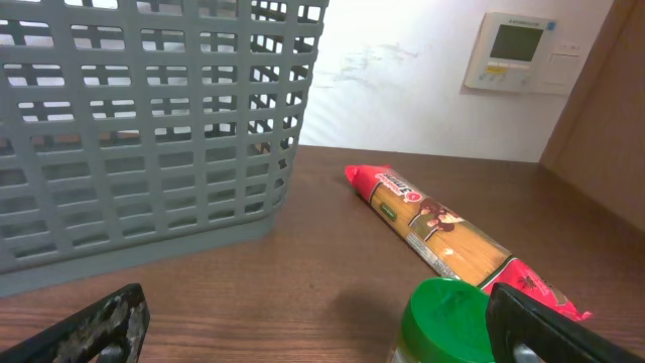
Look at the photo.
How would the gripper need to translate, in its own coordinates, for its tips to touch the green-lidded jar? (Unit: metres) 0.083 to the right / 0.093 down / 0.075 forward
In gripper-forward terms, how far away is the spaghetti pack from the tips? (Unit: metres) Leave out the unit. 0.246
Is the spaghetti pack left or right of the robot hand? right
